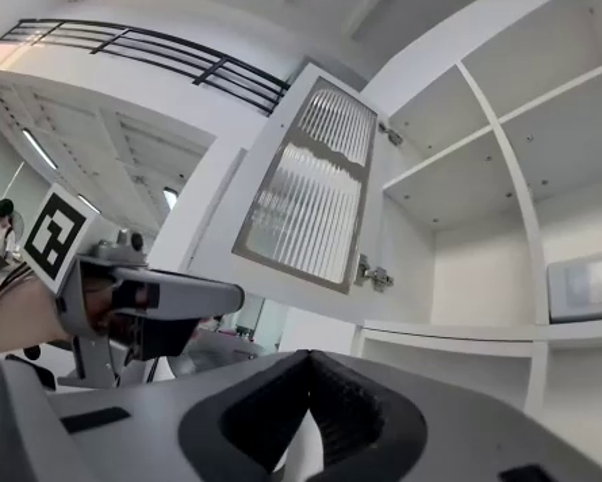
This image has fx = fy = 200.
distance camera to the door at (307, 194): 37.0 centimeters.
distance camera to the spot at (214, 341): 70.8 centimeters.
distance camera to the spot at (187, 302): 13.8 centimeters.
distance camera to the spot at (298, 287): 31.3 centimeters.
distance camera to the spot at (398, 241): 43.9 centimeters.
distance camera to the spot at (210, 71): 177.7 centimeters.
